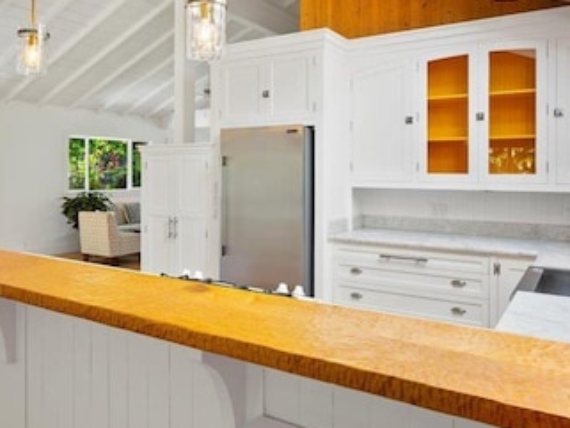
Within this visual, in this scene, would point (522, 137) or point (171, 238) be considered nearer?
point (522, 137)

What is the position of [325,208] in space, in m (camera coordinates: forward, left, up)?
(3.87, -0.28, 0.05)

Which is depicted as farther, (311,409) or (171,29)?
(171,29)

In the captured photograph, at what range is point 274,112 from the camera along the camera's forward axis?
13.2 feet

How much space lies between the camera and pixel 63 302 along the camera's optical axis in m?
1.24

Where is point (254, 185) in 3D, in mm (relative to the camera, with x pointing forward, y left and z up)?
(4034, 252, 228)

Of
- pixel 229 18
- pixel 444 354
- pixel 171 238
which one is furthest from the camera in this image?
pixel 229 18

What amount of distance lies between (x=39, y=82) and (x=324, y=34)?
15.8ft

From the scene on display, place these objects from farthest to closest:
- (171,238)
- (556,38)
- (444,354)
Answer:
(171,238) → (556,38) → (444,354)

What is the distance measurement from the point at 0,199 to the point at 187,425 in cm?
677

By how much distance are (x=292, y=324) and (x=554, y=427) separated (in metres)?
0.51

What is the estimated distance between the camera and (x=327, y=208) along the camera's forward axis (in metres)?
3.89

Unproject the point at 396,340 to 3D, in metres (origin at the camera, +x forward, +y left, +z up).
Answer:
(1.06, -0.21, -0.24)

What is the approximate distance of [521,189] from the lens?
3610mm

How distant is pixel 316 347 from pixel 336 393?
0.87 feet

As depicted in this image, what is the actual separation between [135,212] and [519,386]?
8.26m

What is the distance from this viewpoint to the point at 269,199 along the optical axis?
156 inches

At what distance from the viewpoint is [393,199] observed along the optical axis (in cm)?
435

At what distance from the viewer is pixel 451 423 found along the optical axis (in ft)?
3.53

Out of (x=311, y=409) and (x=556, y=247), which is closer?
(x=311, y=409)

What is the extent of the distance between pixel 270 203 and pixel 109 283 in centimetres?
257

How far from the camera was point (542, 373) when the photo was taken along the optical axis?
0.93m

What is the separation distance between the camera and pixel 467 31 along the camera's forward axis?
12.0 feet
